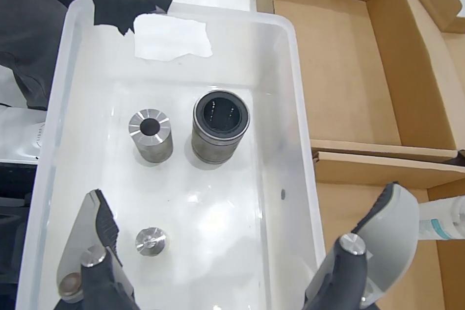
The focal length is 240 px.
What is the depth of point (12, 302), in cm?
46.5
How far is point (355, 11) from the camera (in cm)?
38.1
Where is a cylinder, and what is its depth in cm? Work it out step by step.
Pixel: (149, 127)
Opposite edges: (132, 139), (170, 132)
Size in pixels = √((170 − 132)² + (139 − 132)²) = 39 px
Real size ≈ 3.4 cm
Depth = focal length × real size ÷ size in pixels = 240 × 3.4 ÷ 39 = 20.9 cm
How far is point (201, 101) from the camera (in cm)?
21.4
